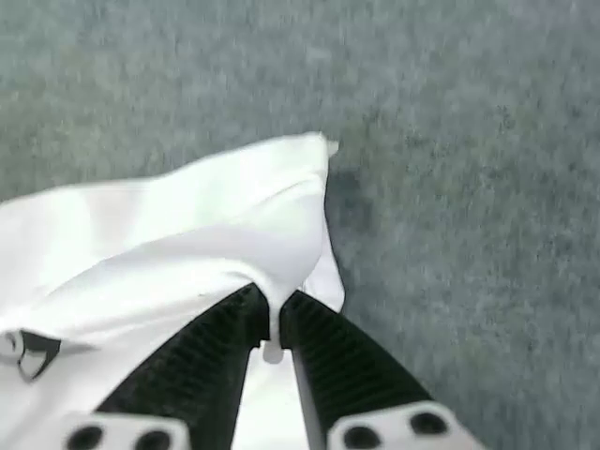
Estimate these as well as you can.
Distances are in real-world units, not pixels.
Question: I'd like to know the distance between the spot at x=451, y=57 and the spot at x=502, y=334.
Answer: Roughly 17 centimeters in a straight line.

Question: I'd like to know the distance between the spot at x=374, y=72 and the spot at x=322, y=408.
Answer: Roughly 22 centimeters in a straight line.

Question: I'd like to know the distance between the spot at x=174, y=357 and the spot at x=465, y=84.
Answer: Roughly 24 centimeters in a straight line.

Question: Tell me how far into the scene the spot at x=174, y=357 sits, measured from the camera.
Answer: Its depth is about 9 centimeters.

Question: What is the distance between the camera and the spot at x=322, y=408?
Answer: Around 8 centimeters.

Question: Depth of the spot at x=42, y=67 from the viewer?
Answer: Roughly 27 centimeters.

